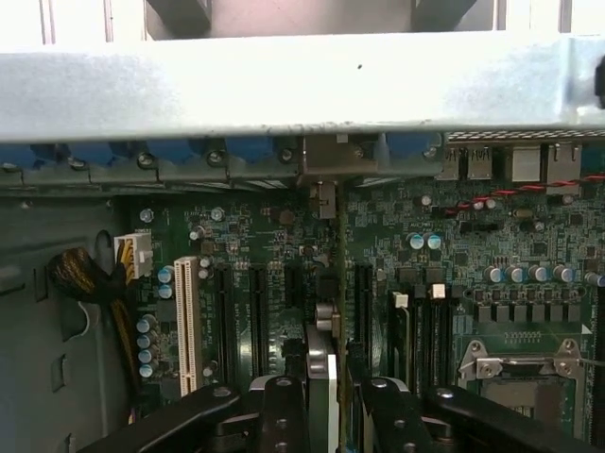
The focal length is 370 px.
Find the distance between the point at (x=235, y=91) and the camera.
Answer:
approx. 6.5 cm
Depth to the case seen at (x=303, y=94), please.
Answer:
approx. 6.5 cm
camera to the point at (x=257, y=176) distance pls
Answer:
approx. 10.8 cm
Depth reading at the point at (x=564, y=327)?
Answer:
approx. 21.9 cm
